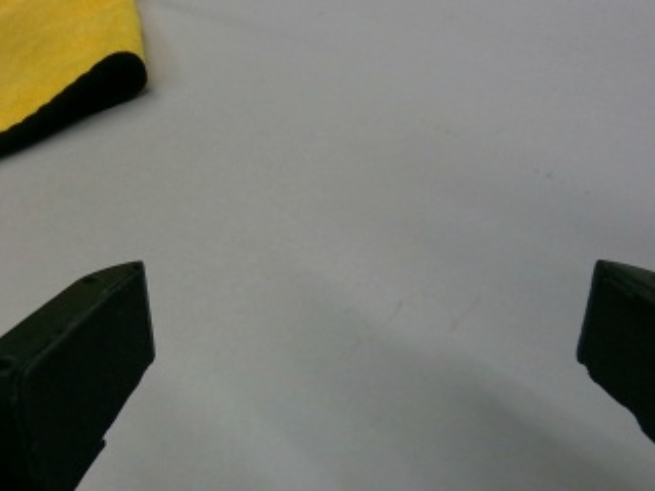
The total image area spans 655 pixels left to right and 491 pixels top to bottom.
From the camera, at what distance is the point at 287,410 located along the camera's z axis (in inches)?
5.35

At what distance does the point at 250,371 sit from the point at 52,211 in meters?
0.14

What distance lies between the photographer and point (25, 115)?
0.24 meters

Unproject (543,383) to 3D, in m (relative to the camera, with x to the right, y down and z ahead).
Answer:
(0.063, 0.040, 0.129)

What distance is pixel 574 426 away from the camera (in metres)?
0.12

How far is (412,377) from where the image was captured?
0.447 feet

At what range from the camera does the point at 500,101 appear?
0.670 feet

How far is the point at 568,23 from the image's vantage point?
23.2 cm

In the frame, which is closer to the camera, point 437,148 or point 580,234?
point 580,234

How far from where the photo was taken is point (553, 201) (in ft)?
0.55

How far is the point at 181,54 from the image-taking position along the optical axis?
0.28m

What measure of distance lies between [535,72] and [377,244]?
0.12 m

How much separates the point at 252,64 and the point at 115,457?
0.21 m

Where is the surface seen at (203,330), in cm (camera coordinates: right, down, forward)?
(-4.4, 3.0, 15.7)

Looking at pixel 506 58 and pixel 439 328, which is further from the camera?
pixel 506 58

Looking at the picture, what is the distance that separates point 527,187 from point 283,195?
3.85 inches

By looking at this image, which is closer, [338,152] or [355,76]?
[338,152]

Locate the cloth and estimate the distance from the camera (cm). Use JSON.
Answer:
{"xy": [15, 62], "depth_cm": 28.2}
